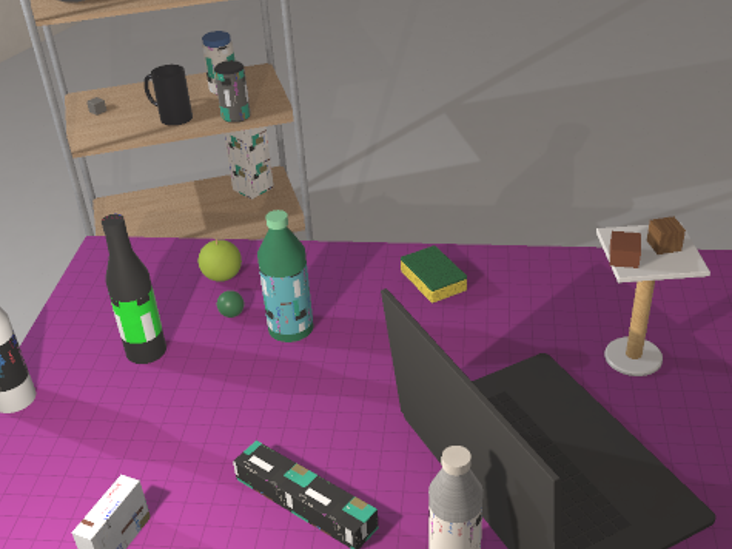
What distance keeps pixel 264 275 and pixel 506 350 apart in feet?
1.203

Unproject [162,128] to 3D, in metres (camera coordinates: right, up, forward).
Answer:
(-0.452, 0.323, 2.131)

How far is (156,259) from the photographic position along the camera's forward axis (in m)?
1.602

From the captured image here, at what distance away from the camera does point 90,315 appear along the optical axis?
1.489m

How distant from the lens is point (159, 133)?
83.23 inches

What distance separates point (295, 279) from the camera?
1.350 meters

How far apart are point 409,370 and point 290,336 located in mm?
296

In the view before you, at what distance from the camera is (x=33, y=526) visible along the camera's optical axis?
1.155 metres

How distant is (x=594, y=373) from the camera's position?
1.322 meters

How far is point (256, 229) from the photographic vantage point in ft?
7.610

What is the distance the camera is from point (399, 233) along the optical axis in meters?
2.815

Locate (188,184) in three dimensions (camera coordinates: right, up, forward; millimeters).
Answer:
(-465, 236, 2508)

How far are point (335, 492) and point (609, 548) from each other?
0.326 m

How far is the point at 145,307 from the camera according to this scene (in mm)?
1338

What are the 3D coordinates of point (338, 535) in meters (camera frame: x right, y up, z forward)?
(-0.033, -0.308, 1.104)

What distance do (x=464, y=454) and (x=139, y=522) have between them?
422 millimetres
